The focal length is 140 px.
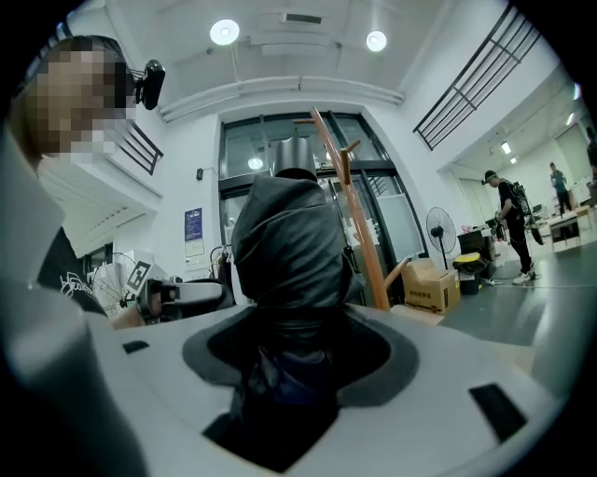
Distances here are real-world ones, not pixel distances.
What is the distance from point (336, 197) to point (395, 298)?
1.925 m

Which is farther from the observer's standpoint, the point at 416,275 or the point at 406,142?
the point at 406,142

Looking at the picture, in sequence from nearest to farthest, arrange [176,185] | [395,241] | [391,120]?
[176,185] → [395,241] → [391,120]

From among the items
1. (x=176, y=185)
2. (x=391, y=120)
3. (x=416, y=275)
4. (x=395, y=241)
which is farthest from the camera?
(x=391, y=120)

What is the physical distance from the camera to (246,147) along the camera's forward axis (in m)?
2.441

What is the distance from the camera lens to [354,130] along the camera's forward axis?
9.248 ft

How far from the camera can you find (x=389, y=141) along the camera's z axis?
7.606 feet

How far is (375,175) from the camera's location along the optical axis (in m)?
2.465

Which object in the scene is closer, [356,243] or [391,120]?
[356,243]

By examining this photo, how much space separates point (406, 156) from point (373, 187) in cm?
104.3

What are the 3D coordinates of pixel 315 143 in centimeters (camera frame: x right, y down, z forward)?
(35.7, -193.6, 260.5)

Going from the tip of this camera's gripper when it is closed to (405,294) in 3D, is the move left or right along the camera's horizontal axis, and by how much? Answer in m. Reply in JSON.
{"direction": "right", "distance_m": 1.649}

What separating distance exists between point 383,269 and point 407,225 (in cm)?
100.9

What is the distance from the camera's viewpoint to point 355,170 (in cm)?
231.3

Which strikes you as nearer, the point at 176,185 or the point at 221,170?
the point at 176,185

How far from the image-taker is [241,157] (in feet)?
7.821

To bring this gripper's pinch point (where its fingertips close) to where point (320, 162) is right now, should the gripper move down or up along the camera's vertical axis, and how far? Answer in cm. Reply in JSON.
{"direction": "up", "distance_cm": 133.7}

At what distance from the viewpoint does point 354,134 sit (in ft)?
9.150

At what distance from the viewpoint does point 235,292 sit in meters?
1.269

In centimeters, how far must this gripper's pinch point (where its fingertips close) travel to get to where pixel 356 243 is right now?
215.3

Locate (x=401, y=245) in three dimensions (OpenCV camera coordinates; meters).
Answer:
(1.821, 0.150, 2.167)

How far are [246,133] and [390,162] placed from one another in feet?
10.180

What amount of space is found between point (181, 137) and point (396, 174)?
4.460 metres

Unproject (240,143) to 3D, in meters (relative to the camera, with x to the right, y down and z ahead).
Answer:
(-1.198, -1.937, 2.463)

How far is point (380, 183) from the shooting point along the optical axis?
98.25 inches

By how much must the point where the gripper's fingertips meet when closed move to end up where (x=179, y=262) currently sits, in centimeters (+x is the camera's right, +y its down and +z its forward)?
(-158.1, 28.5, 143.4)

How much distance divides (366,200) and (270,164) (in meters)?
1.823
